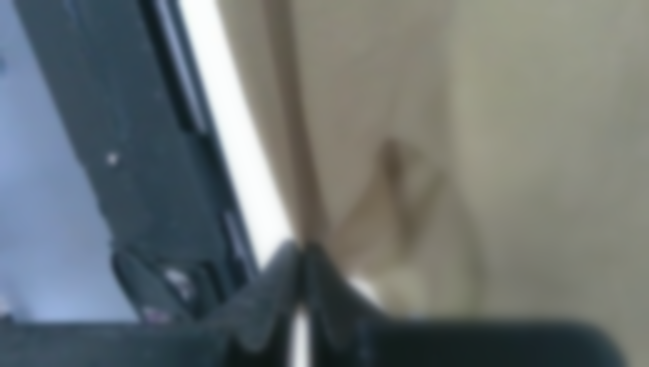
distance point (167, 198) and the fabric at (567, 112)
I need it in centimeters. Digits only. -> 24.5
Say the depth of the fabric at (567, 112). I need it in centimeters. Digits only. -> 15.2
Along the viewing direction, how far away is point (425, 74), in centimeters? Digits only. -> 17.3
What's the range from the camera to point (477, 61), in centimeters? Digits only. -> 16.3
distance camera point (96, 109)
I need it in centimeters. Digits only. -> 30.2
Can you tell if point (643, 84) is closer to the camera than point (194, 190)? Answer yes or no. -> yes
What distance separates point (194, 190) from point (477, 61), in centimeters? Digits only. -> 19.3
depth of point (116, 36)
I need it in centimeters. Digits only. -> 26.6
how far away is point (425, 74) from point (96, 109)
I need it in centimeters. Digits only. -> 23.9
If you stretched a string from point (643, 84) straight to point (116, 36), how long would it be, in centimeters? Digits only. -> 27.0
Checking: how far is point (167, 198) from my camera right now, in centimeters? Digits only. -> 29.7
